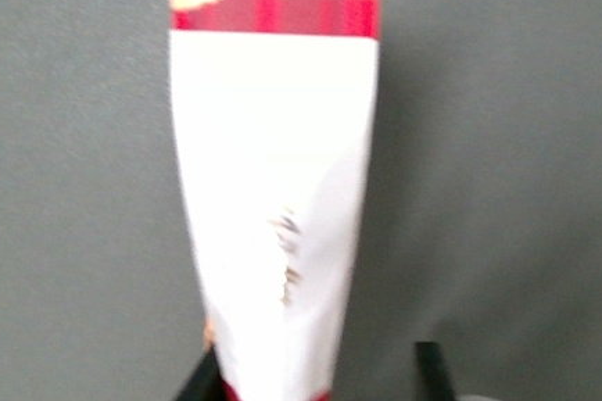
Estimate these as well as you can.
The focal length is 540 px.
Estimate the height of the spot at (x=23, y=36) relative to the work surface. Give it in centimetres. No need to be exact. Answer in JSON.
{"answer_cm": 0}
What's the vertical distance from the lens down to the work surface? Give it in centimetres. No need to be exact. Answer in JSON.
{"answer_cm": 19}
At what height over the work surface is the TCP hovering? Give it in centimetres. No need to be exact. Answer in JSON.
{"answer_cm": 3}
